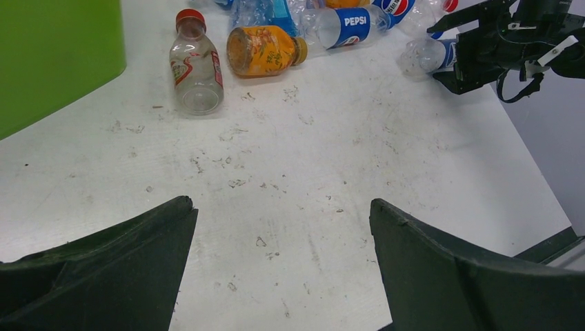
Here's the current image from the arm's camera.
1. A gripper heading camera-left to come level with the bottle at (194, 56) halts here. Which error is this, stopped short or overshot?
stopped short
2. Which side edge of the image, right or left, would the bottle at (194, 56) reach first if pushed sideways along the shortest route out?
left
